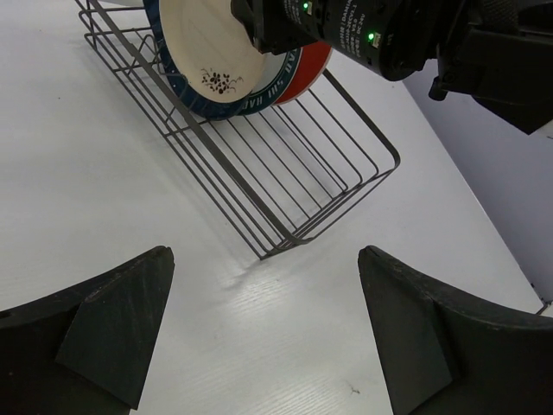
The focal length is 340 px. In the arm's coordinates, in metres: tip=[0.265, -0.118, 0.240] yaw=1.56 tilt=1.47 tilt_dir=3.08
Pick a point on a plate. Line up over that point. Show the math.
Plate: pixel (213, 54)
Spot straight below the gripper: (165, 346)
Offset right in the image ~ -0.021 m, ignoring height (the point only appears right of the landing spot because of the viewpoint)
Offset up in the image ~ 0.279 m
Image right, in the arm's axes = (cos(yaw), sin(yaw)) = (cos(1.56), sin(1.56)) = (0.011, 1.000)
Image up, in the arm's axes = (-sin(yaw), cos(yaw)) = (-1.000, 0.011)
Move = offset right * image right + offset up * image up = -0.021 * (0.011, 1.000) + 0.279 * (-1.000, 0.011) = (-0.279, -0.018) m
Target = tip + move = (0.265, -0.118) + (-0.279, -0.018) = (-0.014, -0.136) m
Length of the move = sqrt((-0.279)**2 + (-0.018)**2) = 0.280 m
Lined up to begin with (within 0.02 m)? 0.280 >= 0.02, so no
